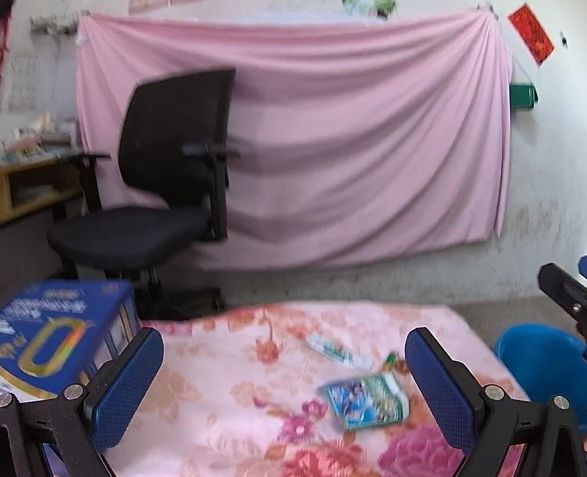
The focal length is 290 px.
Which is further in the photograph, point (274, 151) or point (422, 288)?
point (422, 288)

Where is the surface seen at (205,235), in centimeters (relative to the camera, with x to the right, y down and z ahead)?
(-23.2, -0.9, 73.5)

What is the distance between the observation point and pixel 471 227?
108.1cm

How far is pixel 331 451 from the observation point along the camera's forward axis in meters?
0.158

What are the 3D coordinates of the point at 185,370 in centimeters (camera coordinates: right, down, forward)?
(-9.8, 12.1, 23.1)

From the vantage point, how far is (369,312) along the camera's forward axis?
1.229 ft

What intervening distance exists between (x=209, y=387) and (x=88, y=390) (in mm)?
179

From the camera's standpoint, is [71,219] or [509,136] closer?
[71,219]

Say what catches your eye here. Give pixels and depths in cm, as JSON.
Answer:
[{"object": "pink floral-print cloth", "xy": [232, 447], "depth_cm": 15.7}, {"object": "white tube-shaped wrapper", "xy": [328, 350], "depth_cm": 30.1}, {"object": "flat blue-green printed packet", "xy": [366, 399], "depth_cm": 20.5}]

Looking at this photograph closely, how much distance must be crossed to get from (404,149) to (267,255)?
669 millimetres

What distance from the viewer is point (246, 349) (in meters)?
0.285

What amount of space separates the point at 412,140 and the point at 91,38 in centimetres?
137.3

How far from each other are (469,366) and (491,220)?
109.0 centimetres

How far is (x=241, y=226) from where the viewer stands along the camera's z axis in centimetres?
104.6

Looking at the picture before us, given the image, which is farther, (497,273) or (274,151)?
(497,273)

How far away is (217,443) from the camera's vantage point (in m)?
0.159

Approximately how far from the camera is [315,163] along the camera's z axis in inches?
39.69

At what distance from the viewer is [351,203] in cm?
105.3
